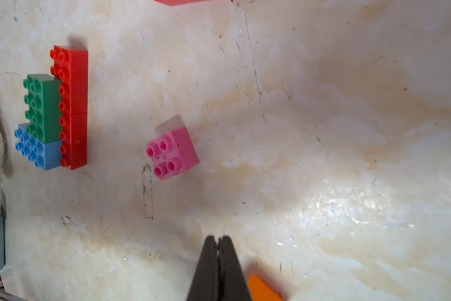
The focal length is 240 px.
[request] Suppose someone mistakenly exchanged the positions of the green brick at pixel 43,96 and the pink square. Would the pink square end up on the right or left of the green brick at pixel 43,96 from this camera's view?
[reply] left
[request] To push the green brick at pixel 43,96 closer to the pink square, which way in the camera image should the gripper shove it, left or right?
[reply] right
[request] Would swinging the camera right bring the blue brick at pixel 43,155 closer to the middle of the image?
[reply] no
